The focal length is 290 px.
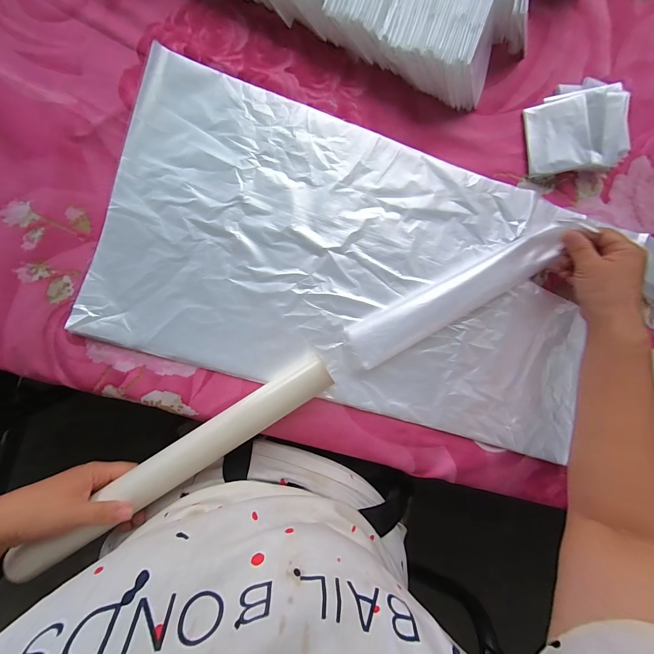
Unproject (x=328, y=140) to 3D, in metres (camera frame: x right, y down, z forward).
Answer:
(0.002, -0.209, 0.330)

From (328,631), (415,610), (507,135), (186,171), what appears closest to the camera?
(328,631)

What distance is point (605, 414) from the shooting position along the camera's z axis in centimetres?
26.9

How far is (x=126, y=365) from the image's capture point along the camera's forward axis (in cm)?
31.6

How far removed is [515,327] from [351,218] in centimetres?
23.9

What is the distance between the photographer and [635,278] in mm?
293

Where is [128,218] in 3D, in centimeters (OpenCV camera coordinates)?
(-20.8, -11.4, 30.9)

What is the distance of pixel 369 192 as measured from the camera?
338mm

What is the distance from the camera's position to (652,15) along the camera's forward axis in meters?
0.37

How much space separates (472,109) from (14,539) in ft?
2.06

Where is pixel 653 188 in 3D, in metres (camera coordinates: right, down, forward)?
(0.415, -0.176, 0.373)

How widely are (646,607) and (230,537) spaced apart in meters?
0.29

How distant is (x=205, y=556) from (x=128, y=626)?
0.05 meters

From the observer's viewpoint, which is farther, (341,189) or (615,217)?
(615,217)

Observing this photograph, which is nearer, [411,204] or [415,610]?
[415,610]

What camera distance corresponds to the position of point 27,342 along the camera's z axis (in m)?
0.30

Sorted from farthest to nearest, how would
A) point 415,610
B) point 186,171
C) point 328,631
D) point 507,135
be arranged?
1. point 507,135
2. point 186,171
3. point 415,610
4. point 328,631

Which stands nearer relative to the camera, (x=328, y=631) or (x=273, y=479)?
(x=328, y=631)

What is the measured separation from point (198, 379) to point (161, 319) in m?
0.07

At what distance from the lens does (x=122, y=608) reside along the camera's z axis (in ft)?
0.54

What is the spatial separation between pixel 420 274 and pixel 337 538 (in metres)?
0.28

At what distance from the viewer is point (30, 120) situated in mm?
296

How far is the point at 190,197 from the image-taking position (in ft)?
1.04
